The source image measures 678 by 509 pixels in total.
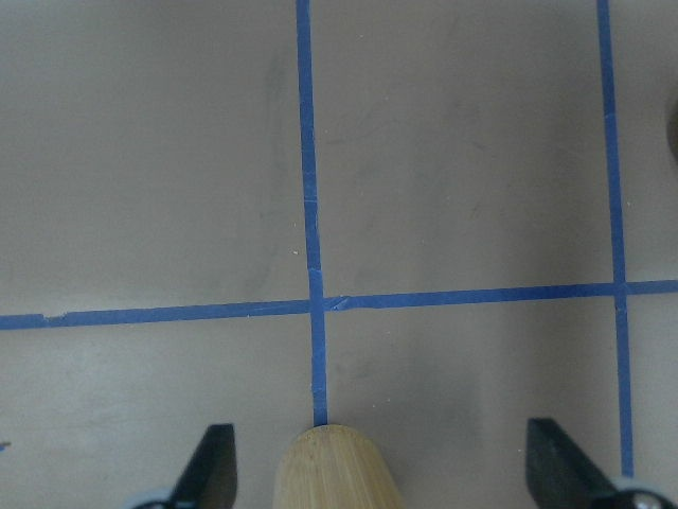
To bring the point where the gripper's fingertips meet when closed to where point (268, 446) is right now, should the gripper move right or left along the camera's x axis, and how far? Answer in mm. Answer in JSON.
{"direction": "left", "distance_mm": 66}

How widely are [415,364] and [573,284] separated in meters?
0.137

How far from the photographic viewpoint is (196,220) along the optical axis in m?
0.350

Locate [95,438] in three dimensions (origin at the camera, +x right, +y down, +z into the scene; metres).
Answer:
(-0.175, 0.131, 0.342)

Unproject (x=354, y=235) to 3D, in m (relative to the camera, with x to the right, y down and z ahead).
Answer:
(0.007, -0.011, 0.361)

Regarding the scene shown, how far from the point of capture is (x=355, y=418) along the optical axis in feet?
1.181

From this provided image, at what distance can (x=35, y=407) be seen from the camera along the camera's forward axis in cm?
33.8

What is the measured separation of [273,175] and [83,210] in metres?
0.135

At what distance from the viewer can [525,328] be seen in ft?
1.224

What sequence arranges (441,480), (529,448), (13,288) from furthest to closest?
(441,480), (13,288), (529,448)

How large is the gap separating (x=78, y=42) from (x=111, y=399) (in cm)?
25.2

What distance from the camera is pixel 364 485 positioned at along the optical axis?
0.265m

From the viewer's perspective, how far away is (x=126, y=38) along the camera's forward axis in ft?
1.139

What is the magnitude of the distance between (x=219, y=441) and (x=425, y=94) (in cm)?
30.4

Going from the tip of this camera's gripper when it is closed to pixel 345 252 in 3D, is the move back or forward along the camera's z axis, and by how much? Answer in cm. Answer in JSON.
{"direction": "forward", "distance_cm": 20.1}

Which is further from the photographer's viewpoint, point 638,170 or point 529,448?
point 638,170

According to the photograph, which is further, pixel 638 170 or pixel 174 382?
pixel 638 170

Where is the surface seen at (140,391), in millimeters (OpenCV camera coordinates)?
(-145, 99, 345)

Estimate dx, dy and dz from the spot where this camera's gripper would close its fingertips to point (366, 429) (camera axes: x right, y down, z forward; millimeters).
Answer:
(4, 71, 201)

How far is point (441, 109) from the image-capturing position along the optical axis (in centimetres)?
36.8

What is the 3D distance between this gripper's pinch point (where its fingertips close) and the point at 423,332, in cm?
21.1

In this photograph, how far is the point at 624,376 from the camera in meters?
0.381

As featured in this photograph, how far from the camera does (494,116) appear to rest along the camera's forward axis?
37.2 cm

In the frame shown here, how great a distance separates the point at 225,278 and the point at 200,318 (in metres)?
0.033

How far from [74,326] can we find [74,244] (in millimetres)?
57

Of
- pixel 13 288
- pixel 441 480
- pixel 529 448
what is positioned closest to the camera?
pixel 529 448
